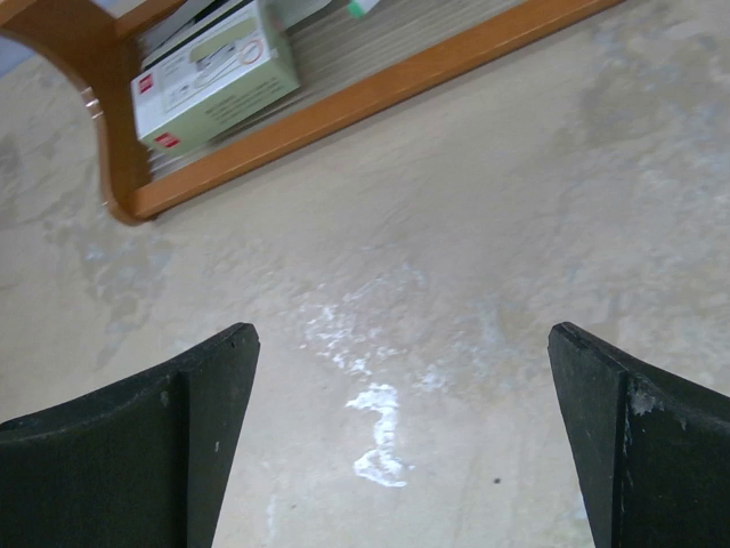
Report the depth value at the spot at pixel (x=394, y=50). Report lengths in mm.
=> About 324 millimeters.
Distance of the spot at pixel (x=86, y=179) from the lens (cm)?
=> About 44.9 centimeters.
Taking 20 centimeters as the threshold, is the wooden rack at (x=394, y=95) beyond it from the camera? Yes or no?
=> Yes.
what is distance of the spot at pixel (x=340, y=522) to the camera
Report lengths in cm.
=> About 28.9 centimeters.
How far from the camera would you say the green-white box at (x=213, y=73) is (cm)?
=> About 32.4 centimeters.
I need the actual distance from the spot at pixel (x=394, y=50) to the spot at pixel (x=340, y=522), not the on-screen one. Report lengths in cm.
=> About 29.7 centimeters.
